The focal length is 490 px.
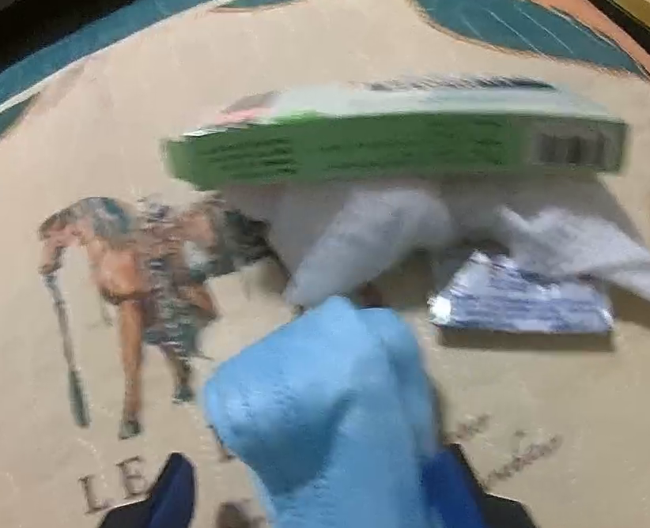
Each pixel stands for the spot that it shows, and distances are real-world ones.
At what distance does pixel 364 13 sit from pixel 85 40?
0.156 meters

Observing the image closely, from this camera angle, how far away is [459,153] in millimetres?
124

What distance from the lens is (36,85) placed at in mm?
227

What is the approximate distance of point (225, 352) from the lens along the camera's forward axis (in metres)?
0.148

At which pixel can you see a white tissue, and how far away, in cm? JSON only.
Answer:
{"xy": [380, 236], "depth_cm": 13.6}

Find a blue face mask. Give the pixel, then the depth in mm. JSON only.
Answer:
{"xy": [341, 450], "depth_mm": 107}

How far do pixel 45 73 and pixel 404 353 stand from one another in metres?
0.250

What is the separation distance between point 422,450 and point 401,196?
2.67 inches

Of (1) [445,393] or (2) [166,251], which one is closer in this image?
(1) [445,393]

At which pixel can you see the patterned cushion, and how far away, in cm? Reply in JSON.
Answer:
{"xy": [1, 331], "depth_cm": 16.2}

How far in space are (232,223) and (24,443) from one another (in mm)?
109

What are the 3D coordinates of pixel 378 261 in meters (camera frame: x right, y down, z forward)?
(0.015, -0.001, 0.141)

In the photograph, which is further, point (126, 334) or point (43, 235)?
point (43, 235)

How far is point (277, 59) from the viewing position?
21.3 centimetres

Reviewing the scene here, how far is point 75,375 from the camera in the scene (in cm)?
15.0

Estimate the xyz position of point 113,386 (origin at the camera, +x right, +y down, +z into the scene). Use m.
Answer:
(-0.070, 0.039, 0.146)

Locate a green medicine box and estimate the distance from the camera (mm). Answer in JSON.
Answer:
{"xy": [396, 149], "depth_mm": 124}

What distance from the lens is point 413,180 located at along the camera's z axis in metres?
0.132

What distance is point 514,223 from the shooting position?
0.133 metres

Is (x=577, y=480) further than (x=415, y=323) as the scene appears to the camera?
No

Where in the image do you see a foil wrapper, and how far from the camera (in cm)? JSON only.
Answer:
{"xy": [523, 307], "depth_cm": 13.3}

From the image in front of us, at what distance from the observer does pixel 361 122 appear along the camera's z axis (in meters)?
0.120
